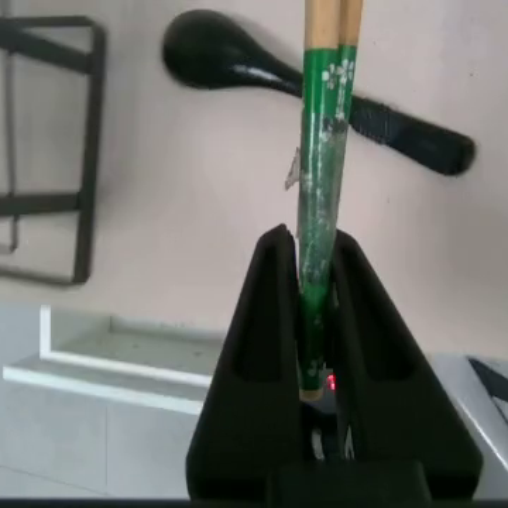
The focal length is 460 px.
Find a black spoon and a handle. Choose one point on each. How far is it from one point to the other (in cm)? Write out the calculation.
Black spoon: at (215, 58), depth ≈ 22.4 cm
Handle: at (428, 143), depth ≈ 20.4 cm
Gap across the image ≈ 10.8 cm
Depth gap = 22.4 − 20.4 = 2.0 cm
Straight-line distance = √(gap across the image² + depth gap²) = √(10.8² + 2.0²) = 11.0 cm
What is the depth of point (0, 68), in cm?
28.0
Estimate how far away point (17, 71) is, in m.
0.28
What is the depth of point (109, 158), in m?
0.27
